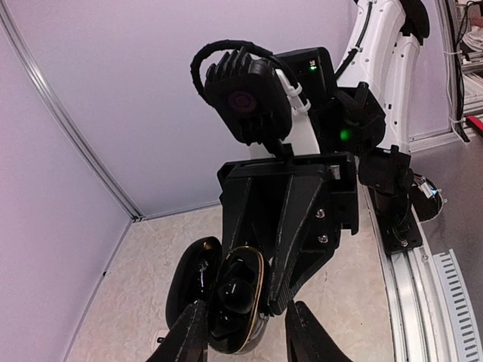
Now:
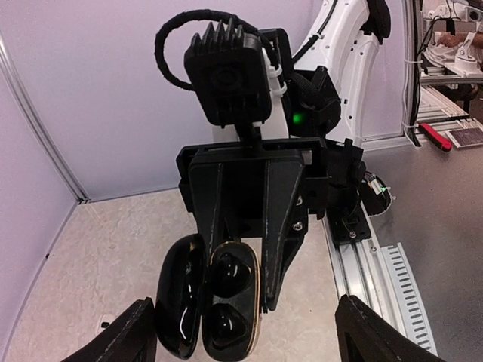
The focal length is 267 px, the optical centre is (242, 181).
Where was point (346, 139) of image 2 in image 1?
[392, 146]
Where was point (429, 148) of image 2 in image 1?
[478, 143]
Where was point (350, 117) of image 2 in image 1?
[395, 122]
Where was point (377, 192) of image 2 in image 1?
[428, 196]
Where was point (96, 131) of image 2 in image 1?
[144, 152]
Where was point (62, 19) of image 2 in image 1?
[96, 49]
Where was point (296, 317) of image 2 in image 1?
[347, 331]
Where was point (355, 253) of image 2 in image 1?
[407, 262]
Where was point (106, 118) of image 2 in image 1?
[153, 139]
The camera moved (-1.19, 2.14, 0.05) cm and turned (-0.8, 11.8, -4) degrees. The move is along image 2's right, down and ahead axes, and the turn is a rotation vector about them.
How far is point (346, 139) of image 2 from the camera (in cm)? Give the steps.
In image 1: (392, 146)
Lens distortion: too large to triangulate
Depth by eye ~ 38.6 cm
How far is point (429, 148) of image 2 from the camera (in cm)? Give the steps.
In image 1: (478, 143)
Lens distortion: too large to triangulate
Depth by eye ~ 55.2 cm
